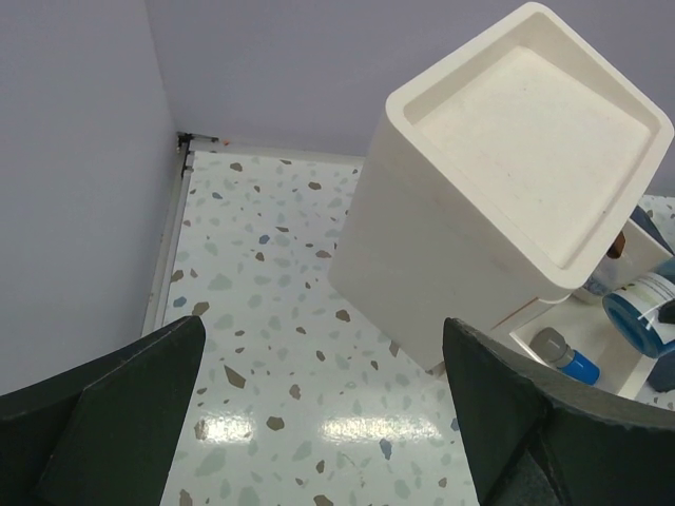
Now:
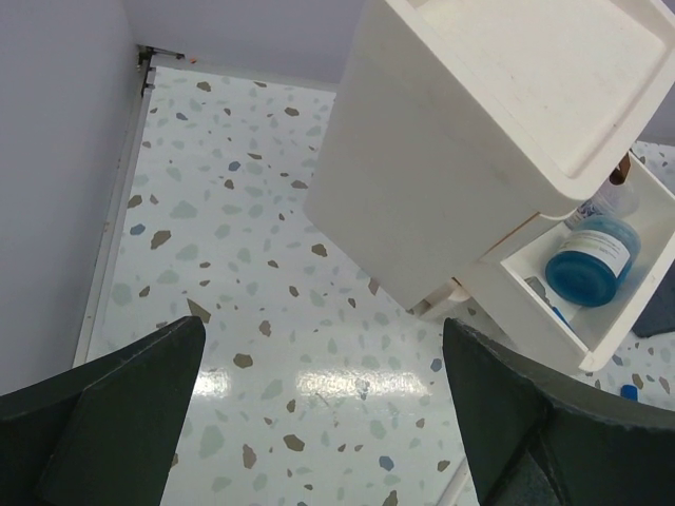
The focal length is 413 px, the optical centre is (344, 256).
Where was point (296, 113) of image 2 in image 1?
[319, 187]
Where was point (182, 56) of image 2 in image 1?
[217, 139]
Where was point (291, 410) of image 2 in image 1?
[320, 471]
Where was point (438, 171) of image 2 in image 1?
[447, 257]
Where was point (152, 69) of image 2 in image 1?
[190, 152]
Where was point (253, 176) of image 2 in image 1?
[281, 248]
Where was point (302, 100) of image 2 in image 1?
[323, 174]
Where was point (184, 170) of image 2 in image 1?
[219, 245]
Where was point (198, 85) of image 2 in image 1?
[231, 166]
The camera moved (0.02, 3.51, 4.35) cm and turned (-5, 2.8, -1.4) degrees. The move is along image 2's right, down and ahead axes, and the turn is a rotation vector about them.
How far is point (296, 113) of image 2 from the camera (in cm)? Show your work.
In image 1: (319, 187)
Lens distortion: small
Without the rotation = (319, 187) rotated by (5, -2.8, 1.4) degrees = (300, 148)
Parallax in y = 148 - 113 = 35 px
Pixels from centre = 148 - 256 = -108 px
Depth = (focal length * move down - pixels from centre * move ahead) / parallax = (413 * 3.51 - (-108) * 4.35) / 35 = (1449.63 - (-469.8)) / 35 = 1919.43 / 35 = 54.8 cm
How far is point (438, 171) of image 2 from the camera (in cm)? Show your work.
In image 1: (447, 257)
Lens distortion: small
Without the rotation = (447, 257) rotated by (5, -2.8, 1.4) degrees = (426, 223)
Parallax in y = 223 - 171 = 52 px
Pixels from centre = 223 - 256 = -33 px
Depth = (focal length * move down - pixels from centre * move ahead) / parallax = (413 * 3.51 - (-33) * 4.35) / 52 = (1449.63 - (-143.55)) / 52 = 1593.18 / 52 = 30.6 cm
